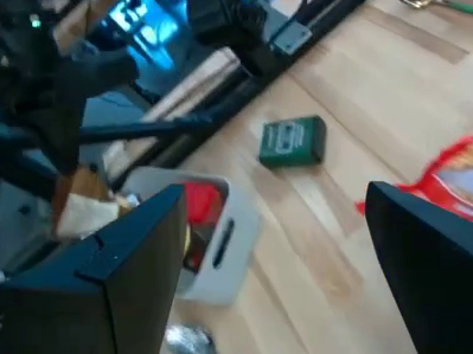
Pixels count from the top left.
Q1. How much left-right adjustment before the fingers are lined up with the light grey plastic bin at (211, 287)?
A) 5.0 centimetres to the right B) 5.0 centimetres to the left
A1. B

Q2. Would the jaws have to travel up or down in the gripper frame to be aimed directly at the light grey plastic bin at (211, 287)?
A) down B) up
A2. A

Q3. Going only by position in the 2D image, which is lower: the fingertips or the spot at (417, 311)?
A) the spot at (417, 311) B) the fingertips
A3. A

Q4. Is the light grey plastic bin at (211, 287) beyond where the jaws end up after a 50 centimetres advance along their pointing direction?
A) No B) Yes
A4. A

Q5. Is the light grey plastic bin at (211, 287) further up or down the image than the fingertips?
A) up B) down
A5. B

